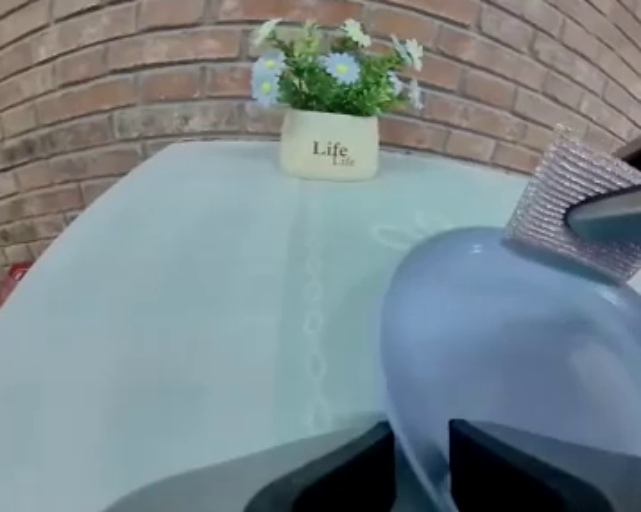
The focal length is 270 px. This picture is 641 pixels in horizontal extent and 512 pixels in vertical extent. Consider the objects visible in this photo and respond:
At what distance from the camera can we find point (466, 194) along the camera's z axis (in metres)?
0.336

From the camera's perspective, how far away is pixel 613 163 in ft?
0.314

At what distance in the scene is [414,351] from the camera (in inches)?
5.07

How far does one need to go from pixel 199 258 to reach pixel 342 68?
0.206 m

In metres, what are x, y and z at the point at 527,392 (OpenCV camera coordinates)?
(0.101, 0.070, 0.098)

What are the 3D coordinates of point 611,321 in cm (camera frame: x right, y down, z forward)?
(21.9, 4.5, 12.4)

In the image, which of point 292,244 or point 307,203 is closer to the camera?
point 292,244

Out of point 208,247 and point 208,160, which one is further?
point 208,160

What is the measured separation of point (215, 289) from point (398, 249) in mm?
136

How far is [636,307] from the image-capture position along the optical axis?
0.374ft

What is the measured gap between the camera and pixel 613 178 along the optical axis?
0.098 m

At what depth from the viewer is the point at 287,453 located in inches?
3.77

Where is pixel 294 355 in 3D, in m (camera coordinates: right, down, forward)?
(-0.015, 0.049, 0.135)

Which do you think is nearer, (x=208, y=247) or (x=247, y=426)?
(x=247, y=426)

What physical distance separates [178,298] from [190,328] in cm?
2.8

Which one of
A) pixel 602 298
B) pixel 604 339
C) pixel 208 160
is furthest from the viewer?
pixel 208 160

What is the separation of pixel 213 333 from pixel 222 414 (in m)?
0.047

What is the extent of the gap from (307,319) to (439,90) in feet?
1.533

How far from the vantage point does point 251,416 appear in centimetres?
11.0

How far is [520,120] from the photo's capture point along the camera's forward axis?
42.6 cm

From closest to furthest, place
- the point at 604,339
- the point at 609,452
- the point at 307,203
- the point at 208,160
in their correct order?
the point at 609,452 → the point at 604,339 → the point at 307,203 → the point at 208,160

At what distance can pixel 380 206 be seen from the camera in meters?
0.278

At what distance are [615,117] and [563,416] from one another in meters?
0.778
